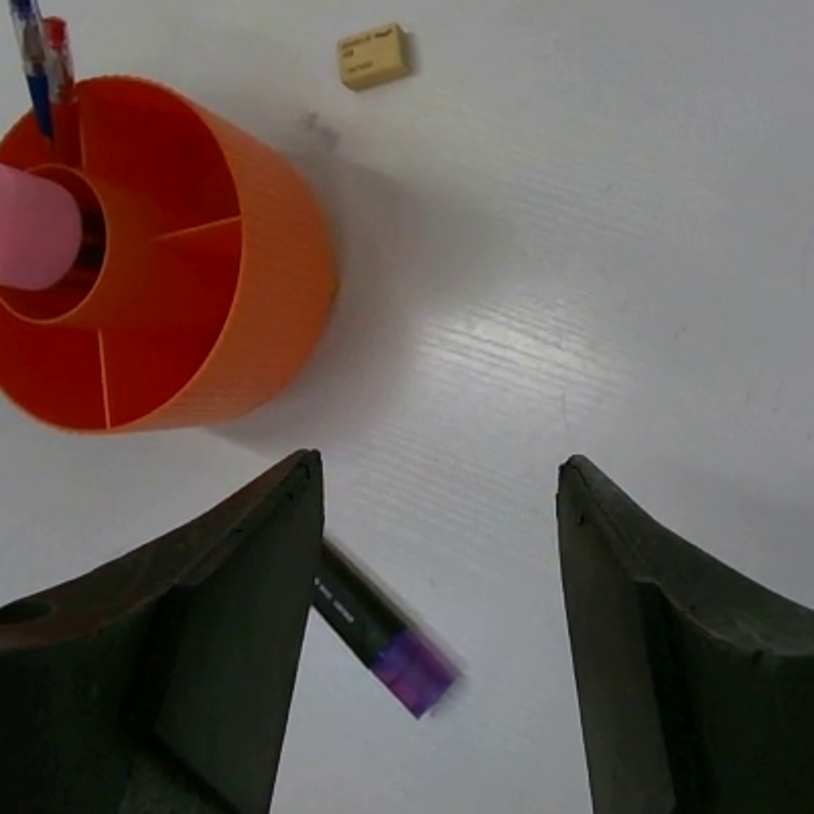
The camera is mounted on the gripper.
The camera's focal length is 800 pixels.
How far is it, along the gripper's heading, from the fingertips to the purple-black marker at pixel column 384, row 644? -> Estimated 5.7 centimeters.
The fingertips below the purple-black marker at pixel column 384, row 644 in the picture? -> No.
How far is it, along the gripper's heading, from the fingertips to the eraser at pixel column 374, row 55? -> Estimated 27.8 centimeters.
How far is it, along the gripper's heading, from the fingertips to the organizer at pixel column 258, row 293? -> Estimated 14.2 centimeters.
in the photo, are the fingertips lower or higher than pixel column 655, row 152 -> The fingertips are lower in the photo.
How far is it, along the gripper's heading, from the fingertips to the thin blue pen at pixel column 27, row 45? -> Estimated 21.1 centimeters.
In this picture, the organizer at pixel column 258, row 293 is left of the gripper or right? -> From what I can see, left.
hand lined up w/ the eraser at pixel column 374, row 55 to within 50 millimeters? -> No
